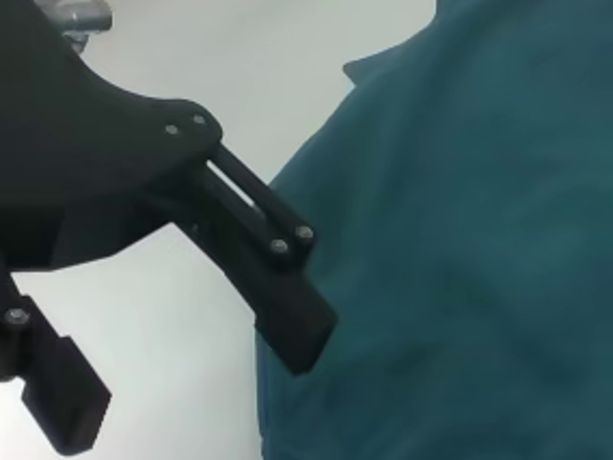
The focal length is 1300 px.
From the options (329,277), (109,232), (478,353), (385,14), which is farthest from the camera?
(385,14)

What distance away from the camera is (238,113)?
1.913 feet

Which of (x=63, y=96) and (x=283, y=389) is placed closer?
(x=63, y=96)

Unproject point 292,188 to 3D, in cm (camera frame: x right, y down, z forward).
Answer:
(-0.5, -1.5, 49.4)

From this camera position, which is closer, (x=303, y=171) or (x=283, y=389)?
(x=283, y=389)

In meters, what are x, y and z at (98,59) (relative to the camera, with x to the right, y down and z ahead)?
(-0.109, -0.089, 0.694)

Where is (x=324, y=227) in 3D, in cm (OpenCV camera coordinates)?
(0.7, -0.1, 47.5)

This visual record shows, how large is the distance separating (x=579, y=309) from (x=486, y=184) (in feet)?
0.236

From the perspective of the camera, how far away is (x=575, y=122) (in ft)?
1.475

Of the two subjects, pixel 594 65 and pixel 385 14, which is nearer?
pixel 594 65

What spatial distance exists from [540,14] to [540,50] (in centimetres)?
1.9

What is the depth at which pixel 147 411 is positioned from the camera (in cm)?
45.7

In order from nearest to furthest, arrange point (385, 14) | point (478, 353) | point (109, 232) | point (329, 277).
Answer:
point (109, 232), point (478, 353), point (329, 277), point (385, 14)

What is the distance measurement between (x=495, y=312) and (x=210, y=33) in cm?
29.7

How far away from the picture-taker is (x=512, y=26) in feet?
1.610

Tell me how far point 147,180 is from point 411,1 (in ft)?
0.995

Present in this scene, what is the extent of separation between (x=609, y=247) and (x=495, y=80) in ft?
0.318

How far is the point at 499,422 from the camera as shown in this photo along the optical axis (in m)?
0.375

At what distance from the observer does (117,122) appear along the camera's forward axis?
1.052ft

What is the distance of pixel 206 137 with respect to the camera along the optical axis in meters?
0.327

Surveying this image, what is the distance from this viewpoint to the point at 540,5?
0.492m

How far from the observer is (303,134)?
54.4 cm

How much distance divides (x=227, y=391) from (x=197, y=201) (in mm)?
134
